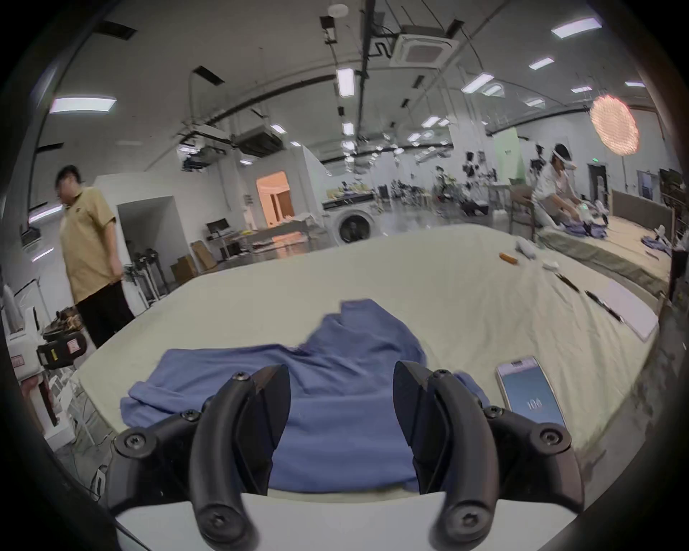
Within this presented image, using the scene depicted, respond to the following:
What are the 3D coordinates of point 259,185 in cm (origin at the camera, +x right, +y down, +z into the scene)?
(-313.0, -333.7, 662.0)

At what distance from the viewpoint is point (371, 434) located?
194 mm

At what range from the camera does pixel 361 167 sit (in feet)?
25.18

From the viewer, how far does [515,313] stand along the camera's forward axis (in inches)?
12.12

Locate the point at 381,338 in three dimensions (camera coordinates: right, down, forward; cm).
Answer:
(6.4, 10.9, 34.2)

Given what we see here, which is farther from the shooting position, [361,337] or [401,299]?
[401,299]

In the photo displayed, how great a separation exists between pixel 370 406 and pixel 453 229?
1.06m

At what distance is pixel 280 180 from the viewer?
670.2 cm

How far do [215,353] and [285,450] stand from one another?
325 mm

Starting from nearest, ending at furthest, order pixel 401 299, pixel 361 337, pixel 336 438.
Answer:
pixel 336 438 < pixel 361 337 < pixel 401 299

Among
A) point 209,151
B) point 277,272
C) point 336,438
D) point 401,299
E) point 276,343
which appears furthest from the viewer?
point 209,151

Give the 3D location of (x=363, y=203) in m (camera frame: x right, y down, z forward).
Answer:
(0.204, -0.783, 2.101)

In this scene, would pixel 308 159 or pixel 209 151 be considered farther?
pixel 308 159

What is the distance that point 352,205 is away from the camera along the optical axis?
2.11 metres

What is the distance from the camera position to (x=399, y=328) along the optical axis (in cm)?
34.4

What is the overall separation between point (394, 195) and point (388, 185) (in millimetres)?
479

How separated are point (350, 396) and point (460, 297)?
0.33m

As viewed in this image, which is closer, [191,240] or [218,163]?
[191,240]

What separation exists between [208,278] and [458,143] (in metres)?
7.79

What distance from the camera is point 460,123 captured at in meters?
4.80

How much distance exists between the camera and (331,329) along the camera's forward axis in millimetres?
386

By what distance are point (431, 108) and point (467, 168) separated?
462.9 centimetres

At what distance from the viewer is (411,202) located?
7630mm
